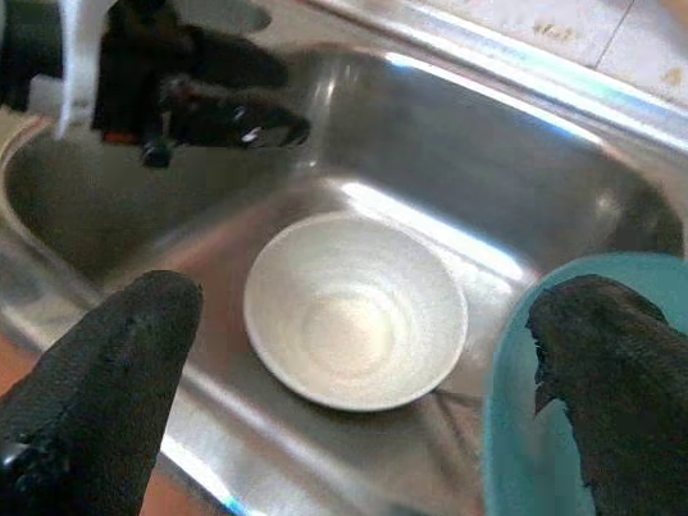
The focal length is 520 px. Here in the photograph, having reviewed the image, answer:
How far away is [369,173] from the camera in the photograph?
1.719 ft

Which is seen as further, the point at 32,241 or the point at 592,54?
the point at 592,54

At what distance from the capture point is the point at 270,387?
1.217 feet

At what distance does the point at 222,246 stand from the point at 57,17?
0.270 metres

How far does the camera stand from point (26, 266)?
0.188m

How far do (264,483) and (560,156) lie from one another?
0.377 m

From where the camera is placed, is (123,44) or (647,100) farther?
(647,100)

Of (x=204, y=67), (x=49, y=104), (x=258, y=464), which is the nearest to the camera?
(x=258, y=464)

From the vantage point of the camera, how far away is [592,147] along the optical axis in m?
0.414

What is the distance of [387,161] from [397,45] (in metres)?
0.112

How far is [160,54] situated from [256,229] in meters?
0.265

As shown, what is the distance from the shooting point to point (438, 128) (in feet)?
1.557

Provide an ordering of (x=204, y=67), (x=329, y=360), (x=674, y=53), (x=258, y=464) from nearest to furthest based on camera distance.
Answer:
(x=258, y=464) < (x=204, y=67) < (x=329, y=360) < (x=674, y=53)

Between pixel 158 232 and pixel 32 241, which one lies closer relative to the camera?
pixel 32 241

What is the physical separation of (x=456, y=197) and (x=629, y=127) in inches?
6.14

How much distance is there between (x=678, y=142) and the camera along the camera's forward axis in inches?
16.88

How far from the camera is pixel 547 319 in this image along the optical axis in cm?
9.8

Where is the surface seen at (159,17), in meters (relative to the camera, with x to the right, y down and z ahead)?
(-0.080, -0.104, 0.216)

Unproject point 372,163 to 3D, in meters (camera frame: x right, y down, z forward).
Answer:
(0.028, -0.096, 0.518)

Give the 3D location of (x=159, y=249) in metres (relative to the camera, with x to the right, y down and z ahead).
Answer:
(-0.149, -0.007, 0.410)

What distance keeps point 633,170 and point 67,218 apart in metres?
0.403

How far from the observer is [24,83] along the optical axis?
193 millimetres

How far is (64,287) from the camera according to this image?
0.187m
